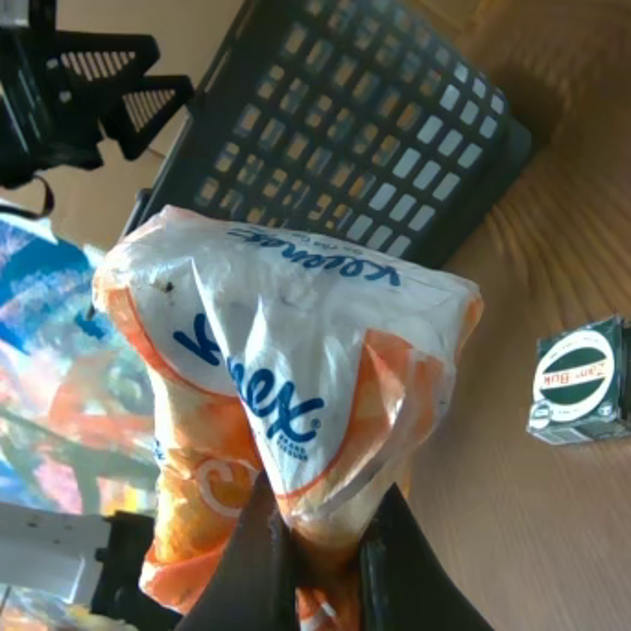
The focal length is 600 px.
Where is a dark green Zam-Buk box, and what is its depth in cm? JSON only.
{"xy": [591, 388], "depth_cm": 32.3}
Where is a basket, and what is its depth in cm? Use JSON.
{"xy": [353, 141], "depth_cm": 50.5}
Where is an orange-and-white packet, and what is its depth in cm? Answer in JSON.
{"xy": [296, 333], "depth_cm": 7.8}
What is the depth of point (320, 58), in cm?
46.3
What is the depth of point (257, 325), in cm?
7.9
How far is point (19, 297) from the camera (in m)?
1.084
